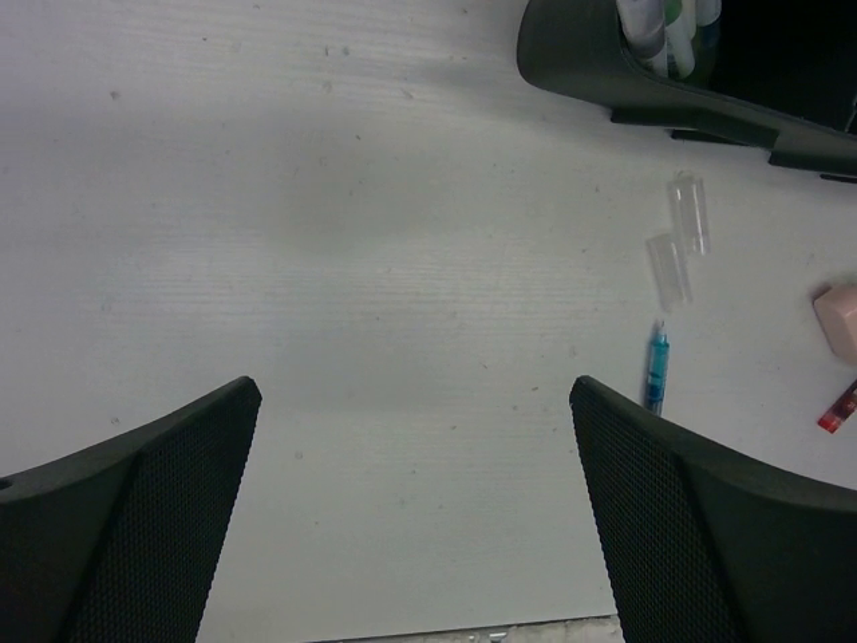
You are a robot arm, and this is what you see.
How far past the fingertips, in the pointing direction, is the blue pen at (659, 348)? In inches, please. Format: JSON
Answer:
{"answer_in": 4.0}
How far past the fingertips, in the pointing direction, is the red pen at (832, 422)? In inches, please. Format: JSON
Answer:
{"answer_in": 3.6}
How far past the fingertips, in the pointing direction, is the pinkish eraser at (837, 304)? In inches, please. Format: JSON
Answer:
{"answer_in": 4.6}
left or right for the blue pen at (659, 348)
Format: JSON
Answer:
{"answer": "right"}
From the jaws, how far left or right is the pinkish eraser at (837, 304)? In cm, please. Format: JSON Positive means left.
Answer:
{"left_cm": -23.0}
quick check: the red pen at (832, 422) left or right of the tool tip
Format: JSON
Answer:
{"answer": "right"}
